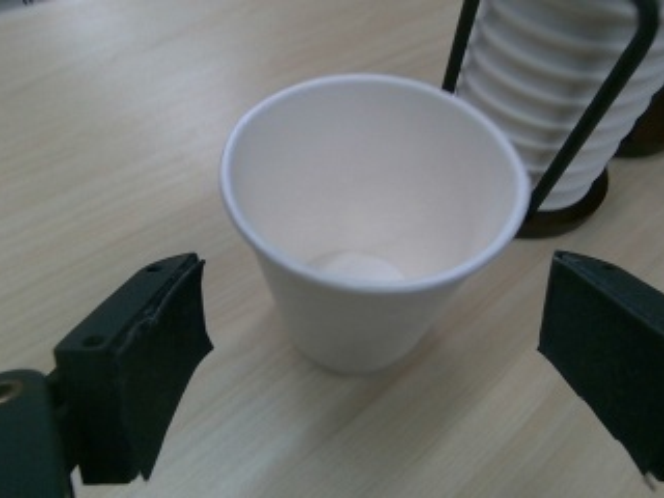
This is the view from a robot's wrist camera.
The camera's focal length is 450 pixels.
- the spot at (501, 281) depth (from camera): 0.222 m
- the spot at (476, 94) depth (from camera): 0.204 m
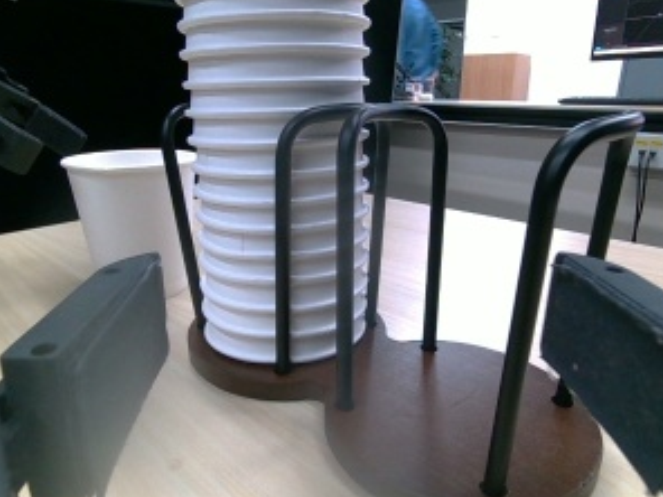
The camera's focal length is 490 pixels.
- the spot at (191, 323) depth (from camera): 0.294 m
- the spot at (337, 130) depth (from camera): 0.206 m
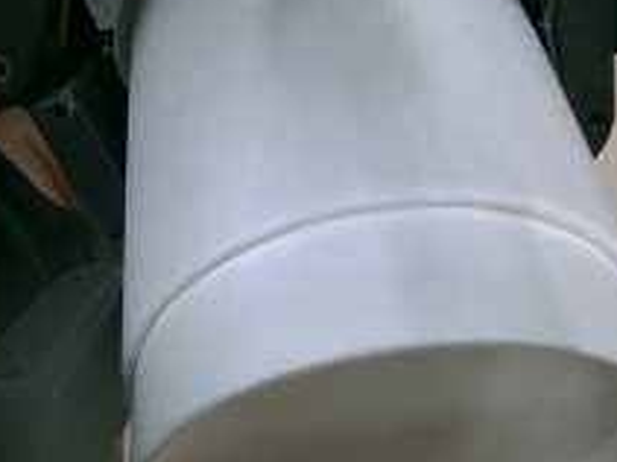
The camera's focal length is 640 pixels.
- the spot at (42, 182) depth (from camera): 0.294 m
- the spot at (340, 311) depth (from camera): 0.051 m
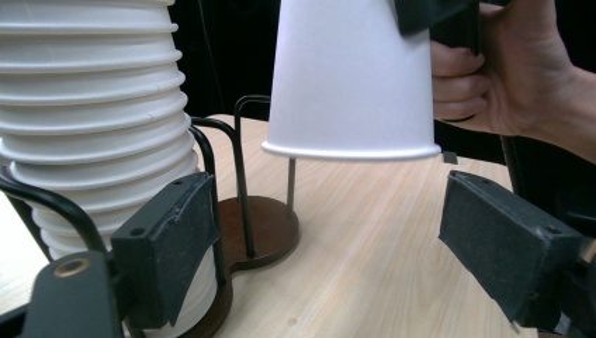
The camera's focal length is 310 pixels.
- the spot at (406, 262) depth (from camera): 0.273 m
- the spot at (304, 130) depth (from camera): 0.124 m
